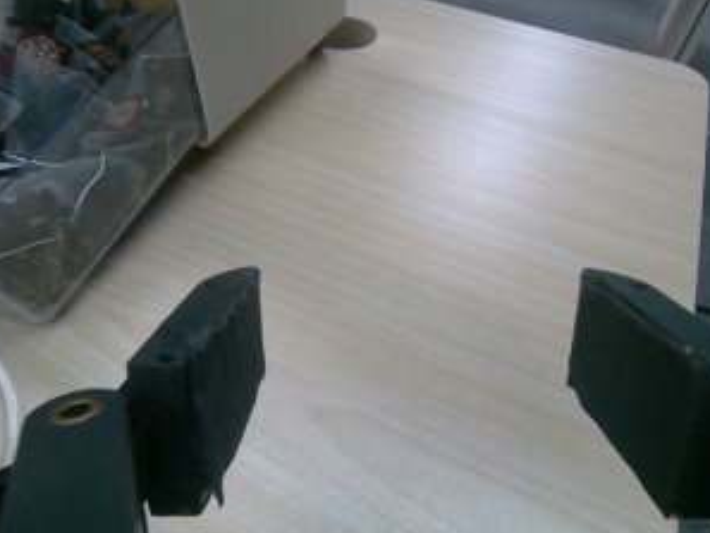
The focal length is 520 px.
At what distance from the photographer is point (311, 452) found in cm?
18.5

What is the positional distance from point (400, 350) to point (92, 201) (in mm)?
136

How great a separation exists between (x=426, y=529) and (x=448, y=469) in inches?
0.85

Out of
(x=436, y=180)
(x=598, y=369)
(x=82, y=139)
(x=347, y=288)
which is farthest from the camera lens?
(x=436, y=180)

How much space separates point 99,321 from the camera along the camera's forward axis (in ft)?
0.707

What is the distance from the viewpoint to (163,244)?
0.242 metres

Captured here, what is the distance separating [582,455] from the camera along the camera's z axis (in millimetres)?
187

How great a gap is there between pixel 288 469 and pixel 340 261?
3.72 inches

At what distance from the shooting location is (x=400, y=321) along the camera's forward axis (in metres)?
0.221

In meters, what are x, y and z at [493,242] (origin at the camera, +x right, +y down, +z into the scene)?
(0.067, -0.012, 0.250)

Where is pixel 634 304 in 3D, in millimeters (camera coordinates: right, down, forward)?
(44, 6, 80)

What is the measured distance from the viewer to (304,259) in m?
0.240

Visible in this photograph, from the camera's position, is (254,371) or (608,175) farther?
(608,175)

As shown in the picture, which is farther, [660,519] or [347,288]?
[347,288]

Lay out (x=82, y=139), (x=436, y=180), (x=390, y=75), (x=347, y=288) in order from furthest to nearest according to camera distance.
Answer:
(x=390, y=75) → (x=436, y=180) → (x=347, y=288) → (x=82, y=139)

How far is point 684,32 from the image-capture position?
53.98 inches

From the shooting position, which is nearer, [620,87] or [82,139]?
[82,139]

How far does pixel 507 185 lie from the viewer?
0.275 meters

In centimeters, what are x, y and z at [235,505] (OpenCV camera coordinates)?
(-4.0, 8.0, 17.4)

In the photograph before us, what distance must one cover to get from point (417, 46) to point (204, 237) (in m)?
0.216

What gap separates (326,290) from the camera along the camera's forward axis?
0.752 ft

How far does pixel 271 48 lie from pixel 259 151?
5.4cm

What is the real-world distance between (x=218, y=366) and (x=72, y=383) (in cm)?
15.1
